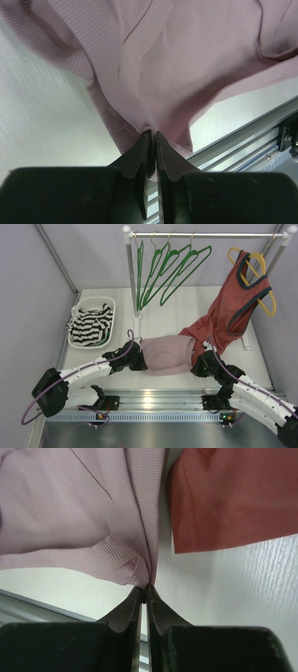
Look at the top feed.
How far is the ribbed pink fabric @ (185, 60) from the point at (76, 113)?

11.7 cm

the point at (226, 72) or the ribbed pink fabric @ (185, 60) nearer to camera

the ribbed pink fabric @ (185, 60)

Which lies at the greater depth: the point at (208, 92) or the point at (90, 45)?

the point at (208, 92)

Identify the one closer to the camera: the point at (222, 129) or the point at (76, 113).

the point at (76, 113)

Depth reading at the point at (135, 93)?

15.7 cm

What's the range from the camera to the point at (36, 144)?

15.3 cm

